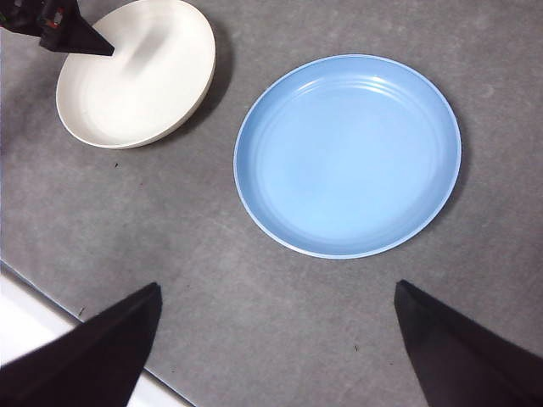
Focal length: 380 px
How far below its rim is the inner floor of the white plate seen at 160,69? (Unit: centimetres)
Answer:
1.8 centimetres
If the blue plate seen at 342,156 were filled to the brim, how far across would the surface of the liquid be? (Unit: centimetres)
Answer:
19.1 centimetres
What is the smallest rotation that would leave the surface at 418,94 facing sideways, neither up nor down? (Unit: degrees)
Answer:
47 deg
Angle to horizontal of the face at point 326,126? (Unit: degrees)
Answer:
3 deg
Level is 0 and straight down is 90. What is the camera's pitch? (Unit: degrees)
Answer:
66 deg
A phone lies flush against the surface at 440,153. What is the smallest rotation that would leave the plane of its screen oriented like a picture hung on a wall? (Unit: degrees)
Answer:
54 deg
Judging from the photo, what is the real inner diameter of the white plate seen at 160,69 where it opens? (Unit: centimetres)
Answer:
18.1 centimetres
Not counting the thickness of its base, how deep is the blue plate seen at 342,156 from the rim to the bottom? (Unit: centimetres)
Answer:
1.9 centimetres
